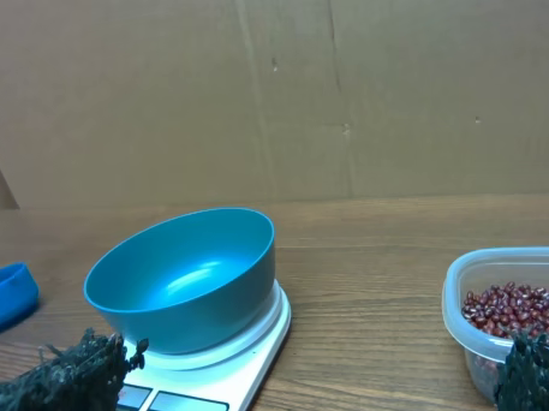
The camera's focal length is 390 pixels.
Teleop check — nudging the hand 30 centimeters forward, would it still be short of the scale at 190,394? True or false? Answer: false
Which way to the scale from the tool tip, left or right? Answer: left
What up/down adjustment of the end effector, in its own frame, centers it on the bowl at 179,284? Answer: down 16.6 centimeters
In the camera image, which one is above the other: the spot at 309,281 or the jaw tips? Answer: the spot at 309,281
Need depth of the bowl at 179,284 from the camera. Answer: approximately 41.0 centimeters
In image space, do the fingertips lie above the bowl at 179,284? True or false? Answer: false
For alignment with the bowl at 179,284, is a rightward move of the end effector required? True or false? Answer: false
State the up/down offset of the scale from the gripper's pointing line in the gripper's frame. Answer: down 18.4 centimeters
